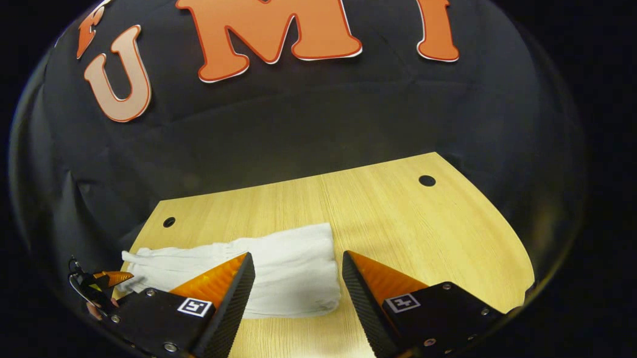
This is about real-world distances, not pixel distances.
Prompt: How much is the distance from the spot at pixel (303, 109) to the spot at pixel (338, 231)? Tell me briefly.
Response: About 348mm apart.

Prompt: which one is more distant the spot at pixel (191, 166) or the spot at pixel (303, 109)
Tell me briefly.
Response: The spot at pixel (191, 166), I'd say.

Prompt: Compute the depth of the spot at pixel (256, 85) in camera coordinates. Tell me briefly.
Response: That's 380mm.

